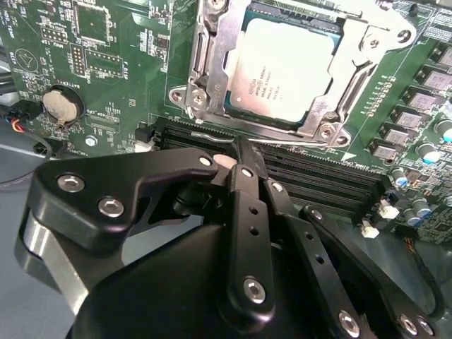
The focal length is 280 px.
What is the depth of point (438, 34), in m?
0.12
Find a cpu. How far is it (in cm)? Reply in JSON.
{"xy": [282, 67], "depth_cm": 12.9}
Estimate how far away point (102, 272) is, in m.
0.06
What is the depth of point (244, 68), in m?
0.13
